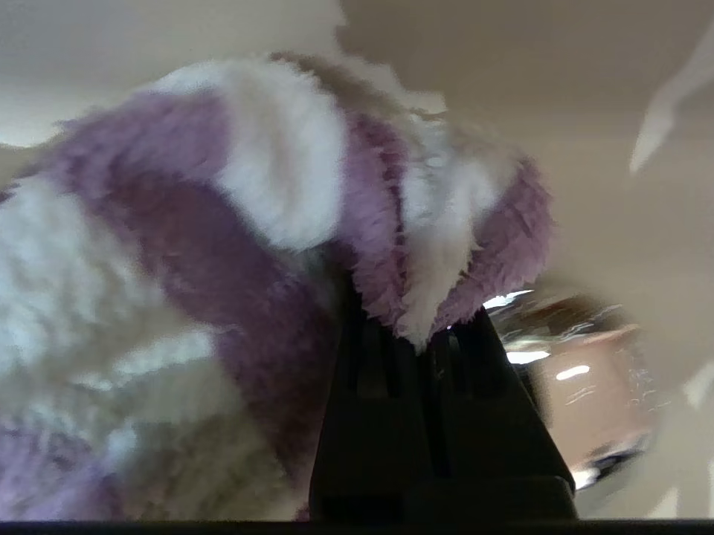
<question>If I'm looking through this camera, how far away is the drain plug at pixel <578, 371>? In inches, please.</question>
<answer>5.6</answer>
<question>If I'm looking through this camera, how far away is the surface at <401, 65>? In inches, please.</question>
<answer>4.8</answer>
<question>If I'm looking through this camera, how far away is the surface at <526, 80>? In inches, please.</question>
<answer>5.0</answer>
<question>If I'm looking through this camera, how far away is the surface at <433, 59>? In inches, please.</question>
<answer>4.8</answer>
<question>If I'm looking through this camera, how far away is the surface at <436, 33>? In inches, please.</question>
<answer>4.7</answer>
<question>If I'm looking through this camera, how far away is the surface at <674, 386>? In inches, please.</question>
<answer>5.6</answer>
